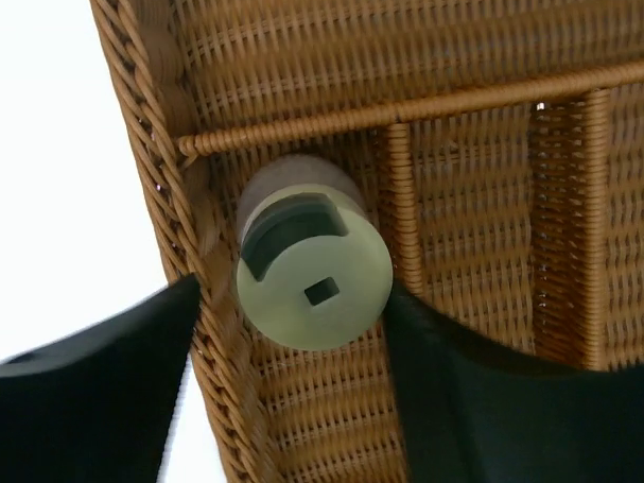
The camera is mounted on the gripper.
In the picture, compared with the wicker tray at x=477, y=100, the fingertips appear lower.
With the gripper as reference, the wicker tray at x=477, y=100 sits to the right.
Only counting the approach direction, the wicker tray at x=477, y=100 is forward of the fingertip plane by 6 cm.
